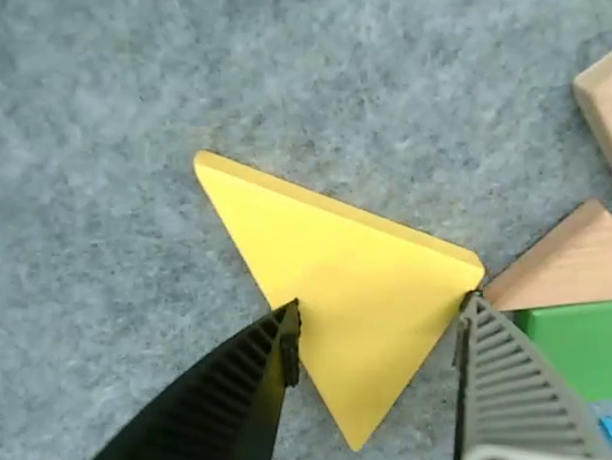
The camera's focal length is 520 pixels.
Looking at the green square at pixel x=597, y=346 and point x=482, y=434, the camera sits closer to point x=482, y=434.
Looking at point x=42, y=339 and point x=224, y=77, the camera sits closer to point x=224, y=77.
Looking at point x=190, y=347 and point x=256, y=187, the camera sits closer to point x=256, y=187.
Looking at point x=174, y=326 and point x=455, y=90, the camera sits closer to point x=455, y=90.
Along the camera's viewing axis, the wood-coloured triangle at pixel x=586, y=266 is 0.116 m out.
